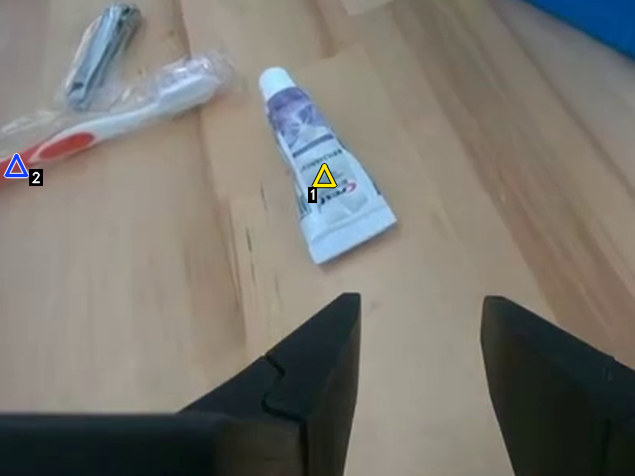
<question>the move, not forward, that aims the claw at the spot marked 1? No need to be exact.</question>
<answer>About 3 centimeters to the left and 0 centimeters up.</answer>
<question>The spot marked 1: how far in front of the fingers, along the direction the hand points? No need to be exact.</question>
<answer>Around 11 centimeters forward.</answer>
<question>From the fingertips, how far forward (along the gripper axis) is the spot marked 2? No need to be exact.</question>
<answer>16 centimeters.</answer>
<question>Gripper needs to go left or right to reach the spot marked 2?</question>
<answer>Left!</answer>
